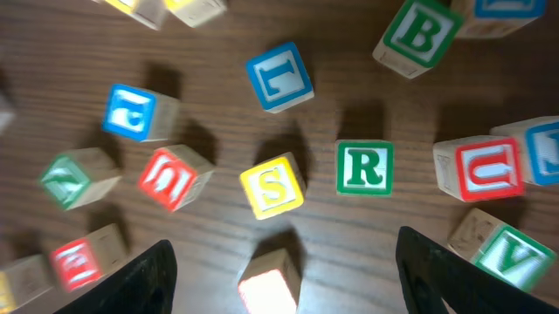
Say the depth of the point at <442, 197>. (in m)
0.179 m
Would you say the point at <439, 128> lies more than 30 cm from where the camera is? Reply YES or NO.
NO
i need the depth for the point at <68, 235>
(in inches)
8.9 in
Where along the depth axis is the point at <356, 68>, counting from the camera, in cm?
18.0 cm
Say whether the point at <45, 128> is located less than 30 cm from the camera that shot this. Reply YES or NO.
YES
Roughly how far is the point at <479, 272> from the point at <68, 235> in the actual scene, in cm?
27.0 cm
